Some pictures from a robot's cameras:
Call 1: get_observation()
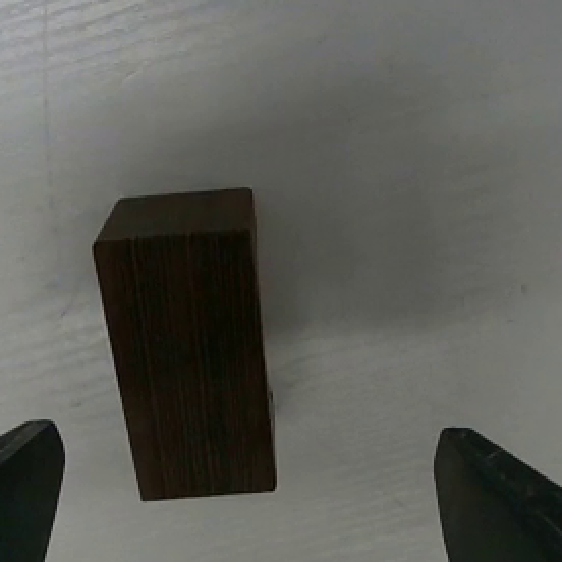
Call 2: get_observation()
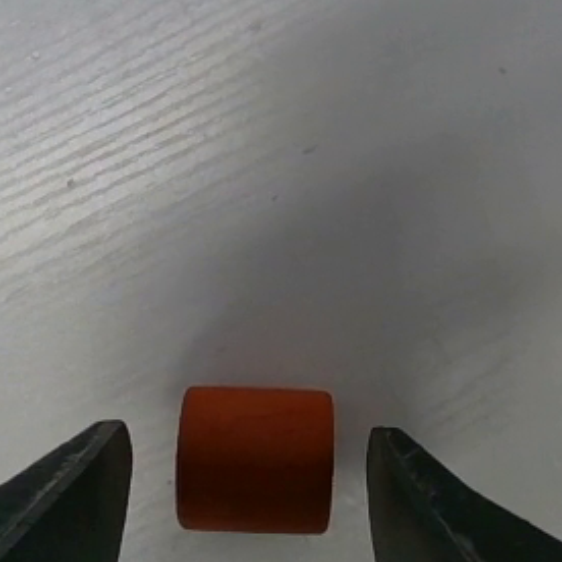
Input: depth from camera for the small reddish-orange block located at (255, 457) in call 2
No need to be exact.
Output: Approx. 6 inches
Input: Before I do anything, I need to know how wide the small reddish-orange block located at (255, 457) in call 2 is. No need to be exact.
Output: Approx. 1 inch
